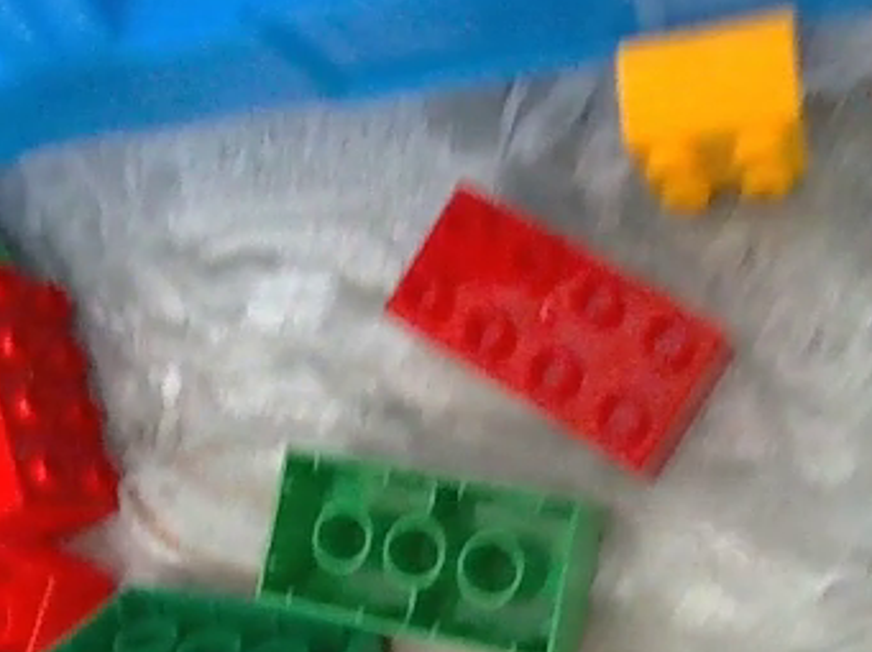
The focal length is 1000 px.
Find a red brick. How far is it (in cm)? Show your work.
Position in the image: (558, 326)
Endpoints: (519, 394), (603, 260)
Apparent size = sqrt((603 - 519)**2 + (394 - 260)**2) = 158 px
Physical size ~ 3.1 cm
Depth = focal length * physical size / apparent size = 1000 * 3.1 / 158 = 19.6 cm
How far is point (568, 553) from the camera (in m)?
0.18
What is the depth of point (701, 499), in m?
0.20
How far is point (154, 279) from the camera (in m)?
0.25
